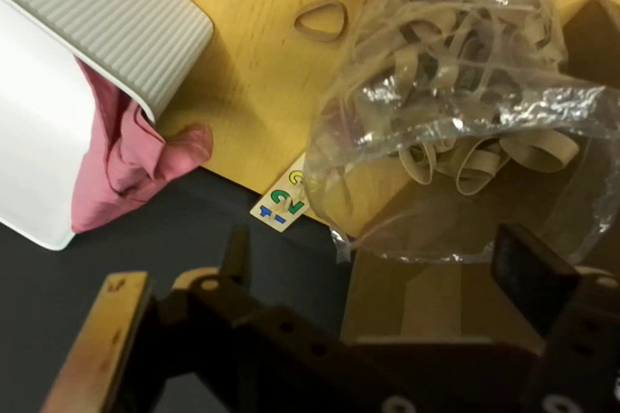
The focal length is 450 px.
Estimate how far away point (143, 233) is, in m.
0.536
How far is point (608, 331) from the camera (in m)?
0.087
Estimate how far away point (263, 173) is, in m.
0.562
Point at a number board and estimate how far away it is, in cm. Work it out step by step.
Location: (280, 202)
Edges: (275, 182), (307, 211)
Apparent size = sqrt((307 - 275)**2 + (211 - 182)**2) = 43 px
Real size ~ 5.6 cm
Distance = focal length * real size / apparent size = 450 * 5.6 / 43 = 58.6 cm
